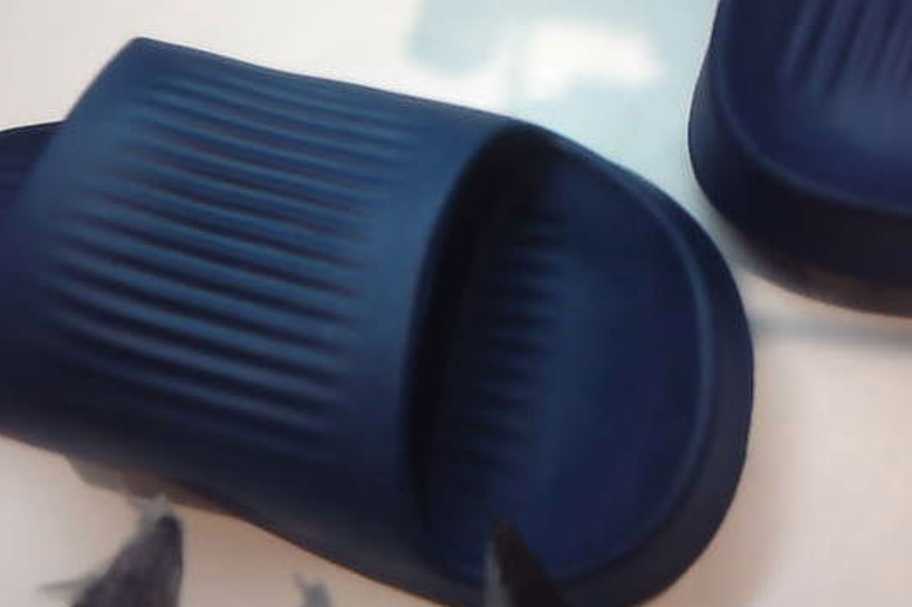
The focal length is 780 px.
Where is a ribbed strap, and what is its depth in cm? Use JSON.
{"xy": [203, 304], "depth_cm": 15.2}
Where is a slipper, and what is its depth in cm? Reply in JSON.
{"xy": [388, 321], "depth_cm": 14.2}
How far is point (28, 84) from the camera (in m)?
0.333
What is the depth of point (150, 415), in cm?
15.3
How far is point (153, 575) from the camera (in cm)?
8.5
